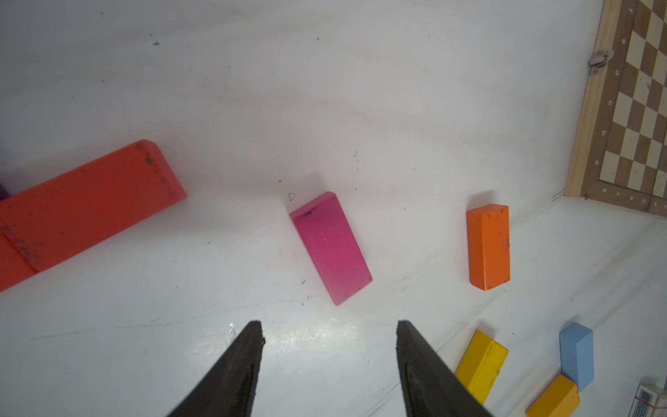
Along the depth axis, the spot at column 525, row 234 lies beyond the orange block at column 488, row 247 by 3.3 centimeters.
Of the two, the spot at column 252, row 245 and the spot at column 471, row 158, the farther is the spot at column 471, row 158.
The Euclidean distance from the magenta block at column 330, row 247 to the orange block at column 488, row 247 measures 13.2 centimeters.
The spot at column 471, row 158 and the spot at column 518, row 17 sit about 11.0 centimeters from each other.
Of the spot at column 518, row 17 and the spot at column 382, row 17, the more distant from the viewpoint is the spot at column 518, row 17.
